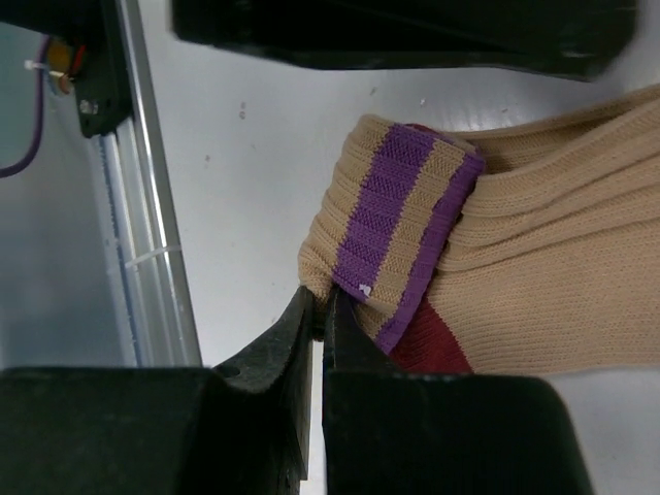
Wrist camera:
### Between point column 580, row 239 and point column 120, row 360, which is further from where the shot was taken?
point column 120, row 360

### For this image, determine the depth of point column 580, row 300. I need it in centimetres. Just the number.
12

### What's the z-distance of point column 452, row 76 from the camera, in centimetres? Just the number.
15

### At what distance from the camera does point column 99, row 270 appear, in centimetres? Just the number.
35

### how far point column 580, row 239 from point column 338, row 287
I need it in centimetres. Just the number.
8

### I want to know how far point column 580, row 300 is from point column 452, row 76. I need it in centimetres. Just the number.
9

